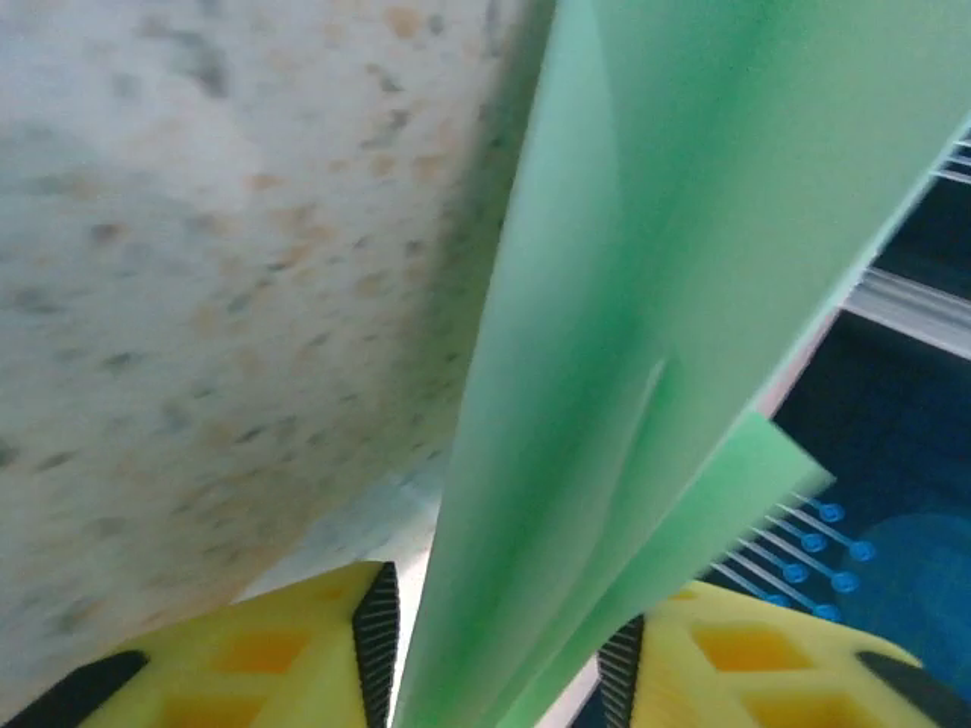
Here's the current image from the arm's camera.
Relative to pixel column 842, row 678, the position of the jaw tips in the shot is higher.
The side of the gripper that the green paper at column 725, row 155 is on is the right.
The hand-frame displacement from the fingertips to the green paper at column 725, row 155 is 3.2 cm right, 6.2 cm up and 2.1 cm forward.
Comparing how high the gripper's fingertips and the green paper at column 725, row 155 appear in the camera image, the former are lower.
